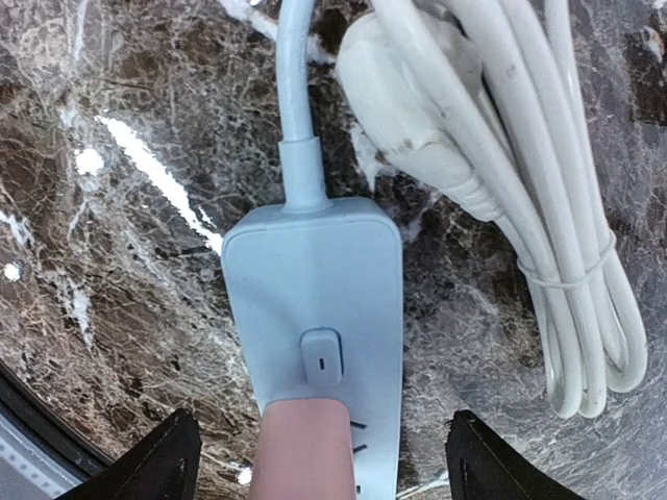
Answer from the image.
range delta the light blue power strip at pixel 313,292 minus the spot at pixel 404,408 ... -0.052 metres
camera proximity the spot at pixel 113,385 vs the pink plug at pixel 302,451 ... The pink plug at pixel 302,451
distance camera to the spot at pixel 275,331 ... 0.090 metres
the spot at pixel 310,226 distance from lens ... 0.080 metres
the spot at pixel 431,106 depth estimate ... 0.065 metres
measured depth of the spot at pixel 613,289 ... 0.082 metres
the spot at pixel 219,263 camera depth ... 0.113 metres
